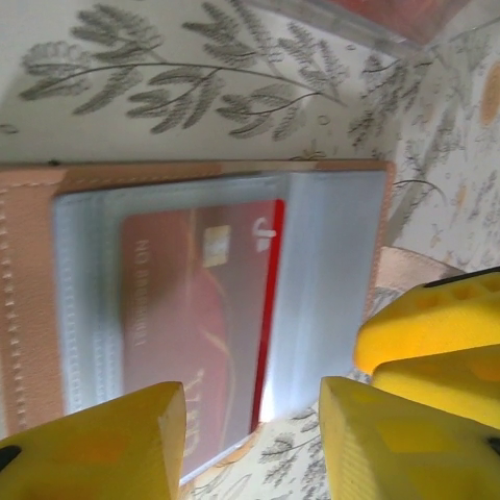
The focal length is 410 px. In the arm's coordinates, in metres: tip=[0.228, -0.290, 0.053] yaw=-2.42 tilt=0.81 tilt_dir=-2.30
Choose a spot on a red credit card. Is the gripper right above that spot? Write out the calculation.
Red credit card: pixel (198, 266)
Spot straight below the gripper: (183, 354)
Error right in the picture ≈ 0.007 m
Error up in the picture ≈ 0.023 m
Picture right, in the arm's axes = (cos(yaw), sin(yaw)) = (cos(-2.42), sin(-2.42)) = (-0.751, -0.661)
Picture up, in the arm's axes = (-sin(yaw), cos(yaw)) = (0.661, -0.751)
Move = error right × picture right + error up × picture up = 0.007 × (-0.751, -0.661) + 0.023 × (0.661, -0.751) = (0.010, -0.022) m
New position = tip + move = (0.228, -0.290) + (0.010, -0.022) = (0.238, -0.312) m
Distance to move = √(0.010² + (-0.022)²) = 0.024 m
Lined up (within 0.02 m)? 0.024 ≥ 0.02, so no
